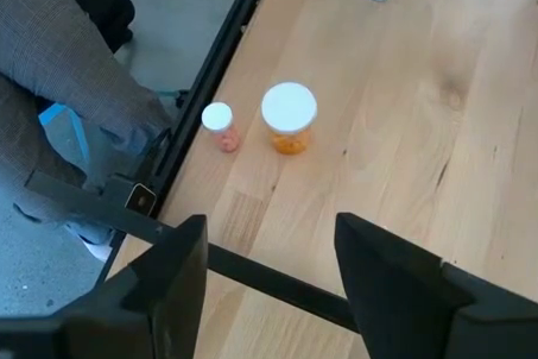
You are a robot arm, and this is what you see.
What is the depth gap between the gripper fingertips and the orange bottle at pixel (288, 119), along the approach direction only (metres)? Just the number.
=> 0.211
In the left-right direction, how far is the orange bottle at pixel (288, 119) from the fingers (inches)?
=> 1.1 to the right
